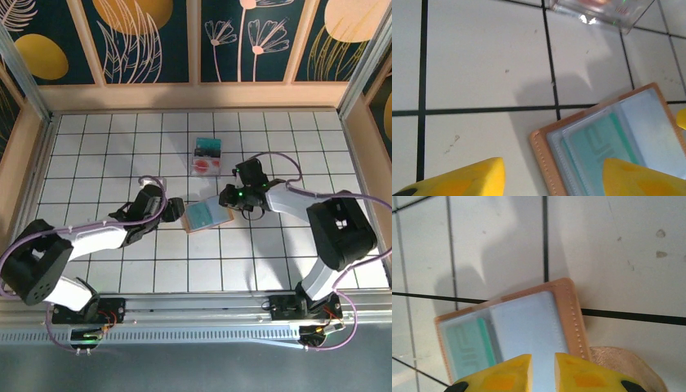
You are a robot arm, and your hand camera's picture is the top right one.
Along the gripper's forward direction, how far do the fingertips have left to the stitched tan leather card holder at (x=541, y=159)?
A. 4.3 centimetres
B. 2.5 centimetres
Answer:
A
